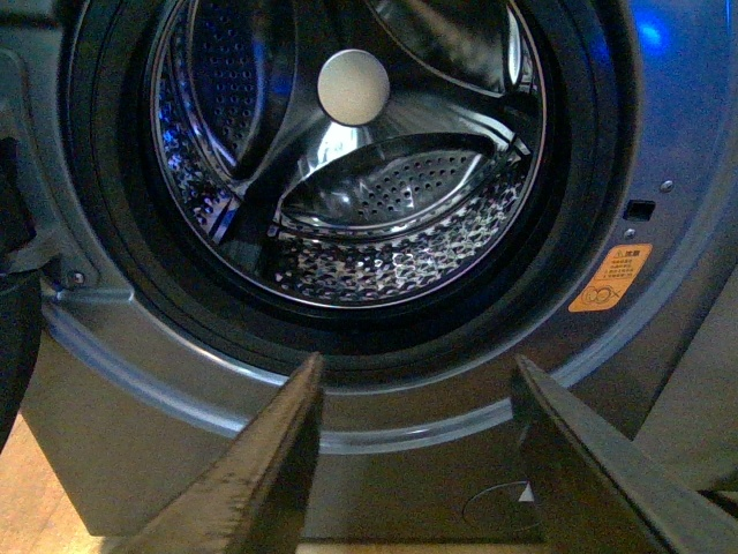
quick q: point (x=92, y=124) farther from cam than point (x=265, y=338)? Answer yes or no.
No.
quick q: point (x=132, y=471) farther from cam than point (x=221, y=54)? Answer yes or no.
No.
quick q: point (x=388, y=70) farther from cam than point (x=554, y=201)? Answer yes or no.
Yes.
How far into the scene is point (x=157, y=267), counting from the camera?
Estimated at 34.1 centimetres.
